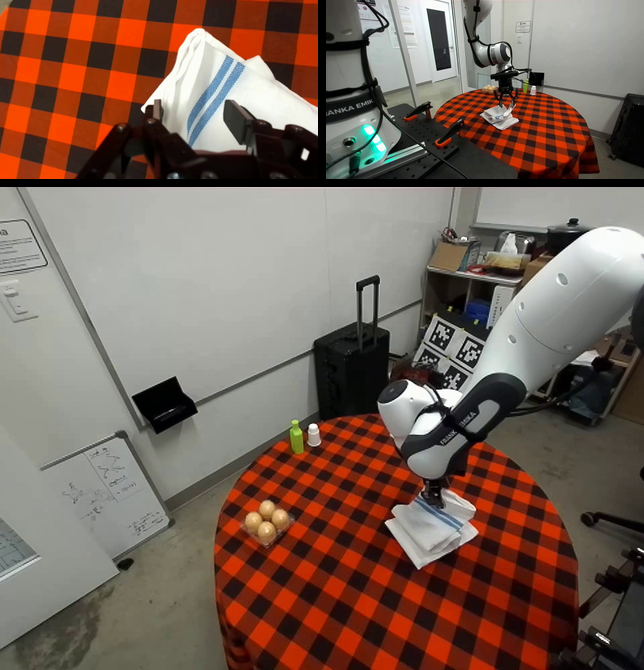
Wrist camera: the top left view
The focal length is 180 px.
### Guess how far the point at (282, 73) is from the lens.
23.7 centimetres or so.

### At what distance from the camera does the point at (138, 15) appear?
I'd estimate 27.6 centimetres.

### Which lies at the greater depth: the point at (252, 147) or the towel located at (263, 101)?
The towel located at (263, 101) sits farther back.

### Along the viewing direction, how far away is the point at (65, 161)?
It's roughly 28.2 centimetres from the lens.

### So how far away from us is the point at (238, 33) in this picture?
25.0 centimetres or so.

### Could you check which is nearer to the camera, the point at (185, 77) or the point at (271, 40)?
The point at (185, 77) is in front.

